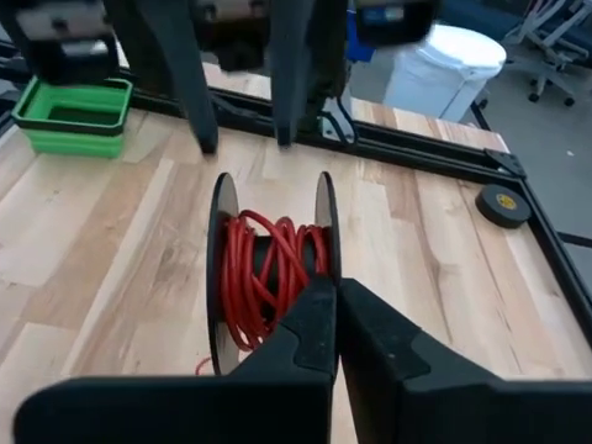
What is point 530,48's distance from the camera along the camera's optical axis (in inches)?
132.53

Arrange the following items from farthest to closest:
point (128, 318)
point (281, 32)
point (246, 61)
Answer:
point (128, 318)
point (246, 61)
point (281, 32)

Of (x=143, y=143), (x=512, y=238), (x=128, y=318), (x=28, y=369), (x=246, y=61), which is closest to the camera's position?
(x=246, y=61)

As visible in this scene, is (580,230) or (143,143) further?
(580,230)

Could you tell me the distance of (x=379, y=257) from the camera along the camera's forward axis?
478mm

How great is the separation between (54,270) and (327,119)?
0.418 meters

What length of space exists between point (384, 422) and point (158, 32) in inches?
5.11

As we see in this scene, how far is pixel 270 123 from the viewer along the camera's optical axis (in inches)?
23.26

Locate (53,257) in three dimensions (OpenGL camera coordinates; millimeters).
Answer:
(-233, -34, -382)

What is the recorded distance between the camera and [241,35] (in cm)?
18.2

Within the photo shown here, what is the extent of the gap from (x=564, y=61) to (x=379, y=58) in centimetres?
149.1

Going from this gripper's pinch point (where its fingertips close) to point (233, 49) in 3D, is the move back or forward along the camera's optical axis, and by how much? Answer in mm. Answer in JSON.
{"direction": "forward", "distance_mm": 79}

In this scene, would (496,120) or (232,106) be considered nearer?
(232,106)

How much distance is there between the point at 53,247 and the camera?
38.9 centimetres

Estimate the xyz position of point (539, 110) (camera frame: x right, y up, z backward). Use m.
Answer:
(1.832, 0.840, -2.966)

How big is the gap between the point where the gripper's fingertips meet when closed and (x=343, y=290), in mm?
15

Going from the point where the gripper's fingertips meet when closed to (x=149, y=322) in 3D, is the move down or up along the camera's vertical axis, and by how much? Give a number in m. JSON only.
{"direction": "down", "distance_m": 0.071}

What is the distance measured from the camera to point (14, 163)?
45.2 cm

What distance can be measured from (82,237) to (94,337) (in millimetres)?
115

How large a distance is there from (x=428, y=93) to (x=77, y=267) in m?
1.579

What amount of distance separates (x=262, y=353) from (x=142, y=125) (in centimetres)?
55.1

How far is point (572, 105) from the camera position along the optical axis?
10.464 feet

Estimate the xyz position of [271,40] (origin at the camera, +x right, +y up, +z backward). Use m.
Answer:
(-0.008, 0.058, -0.128)

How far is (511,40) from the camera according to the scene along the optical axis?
8.180 feet

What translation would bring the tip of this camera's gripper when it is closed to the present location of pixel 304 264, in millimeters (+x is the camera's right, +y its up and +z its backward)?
(-9, 7, -8)

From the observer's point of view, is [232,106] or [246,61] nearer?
[246,61]

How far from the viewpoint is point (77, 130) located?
1.487 feet
